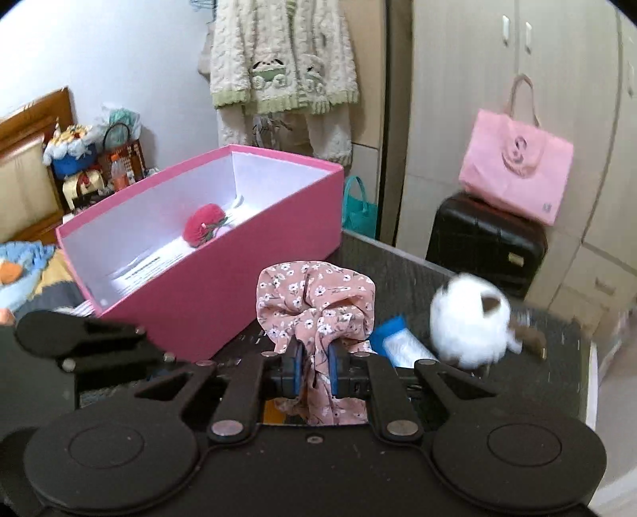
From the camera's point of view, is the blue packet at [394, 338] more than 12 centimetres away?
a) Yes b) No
a
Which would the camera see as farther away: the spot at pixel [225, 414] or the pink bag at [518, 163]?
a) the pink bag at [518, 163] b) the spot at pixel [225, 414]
a
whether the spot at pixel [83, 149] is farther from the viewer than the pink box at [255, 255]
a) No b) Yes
b
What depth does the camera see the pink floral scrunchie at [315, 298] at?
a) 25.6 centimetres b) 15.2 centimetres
b
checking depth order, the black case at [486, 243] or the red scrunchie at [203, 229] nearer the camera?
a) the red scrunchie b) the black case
a
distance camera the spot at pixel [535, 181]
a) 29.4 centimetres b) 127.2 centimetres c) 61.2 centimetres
c
